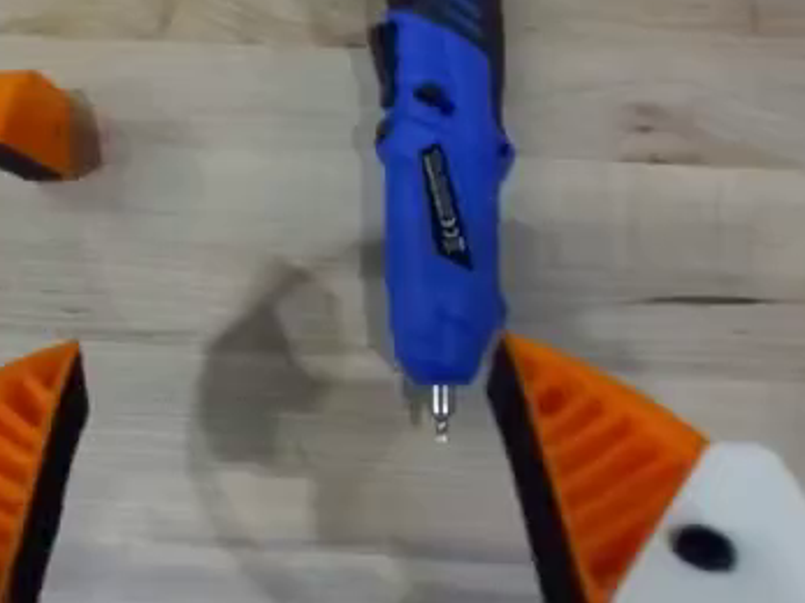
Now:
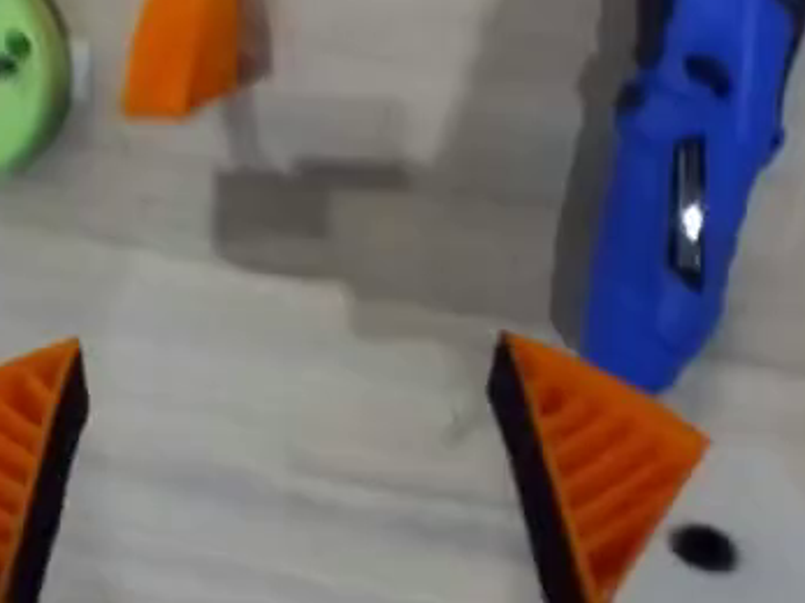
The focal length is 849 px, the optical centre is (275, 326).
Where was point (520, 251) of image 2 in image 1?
[334, 290]
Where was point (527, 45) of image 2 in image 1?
[305, 117]
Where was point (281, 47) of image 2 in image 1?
[107, 143]
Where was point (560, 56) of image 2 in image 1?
[332, 123]
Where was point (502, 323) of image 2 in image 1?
[331, 359]
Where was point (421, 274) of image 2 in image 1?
[252, 323]
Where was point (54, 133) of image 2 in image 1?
out of view
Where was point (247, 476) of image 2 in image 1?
[116, 557]
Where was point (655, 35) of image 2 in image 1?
[389, 81]
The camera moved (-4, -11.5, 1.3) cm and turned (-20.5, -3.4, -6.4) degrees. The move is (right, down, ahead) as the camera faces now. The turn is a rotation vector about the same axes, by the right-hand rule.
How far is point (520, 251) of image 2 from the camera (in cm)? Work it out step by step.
Same point in image 1: (334, 290)
Lens distortion: small
With the camera's turn undone = (334, 290) rotated by (20.5, 3.4, 6.4) degrees = (415, -23)
Shift in y = -23 - 251 = -274 px
Pixels from centre = -23 - 326 = -349 px
Depth = (focal length * move down - pixels from centre * move ahead) / shift = (849 * (-11.5) - (-349) * 1.3) / (-274) = (-9763.5 - (-453.7)) / (-274) = -9309.8 / (-274) = 34.0 cm
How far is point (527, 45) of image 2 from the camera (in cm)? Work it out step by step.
Same point in image 1: (305, 117)
Lens distortion: small
With the camera's turn undone = (305, 117) rotated by (20.5, 3.4, 6.4) degrees = (412, -246)
Shift in y = -246 - 45 = -291 px
Pixels from centre = -246 - 326 = -572 px
Depth = (focal length * move down - pixels from centre * move ahead) / shift = (849 * (-11.5) - (-572) * 1.3) / (-291) = (-9763.5 - (-743.6)) / (-291) = -9019.9 / (-291) = 31.0 cm
